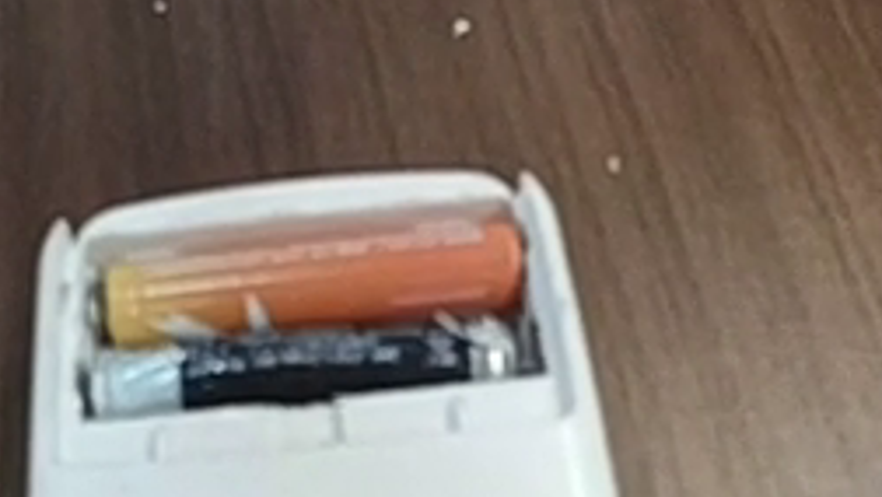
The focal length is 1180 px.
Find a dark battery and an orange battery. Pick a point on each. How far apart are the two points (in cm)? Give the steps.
Dark battery: at (316, 365), depth: about 11.3 cm
Orange battery: at (393, 267), depth: about 11.8 cm
Difference in the image plane: about 1.2 cm
Depth difference = 11.8 - 11.3 = 0.5 cm
Distance = sqrt(difference in the image plane^2 + depth difference^2) = sqrt(1.2^2 + 0.5^2) = 1.3 cm
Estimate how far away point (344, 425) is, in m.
0.11
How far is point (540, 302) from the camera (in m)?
0.12
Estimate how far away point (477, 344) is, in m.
0.11
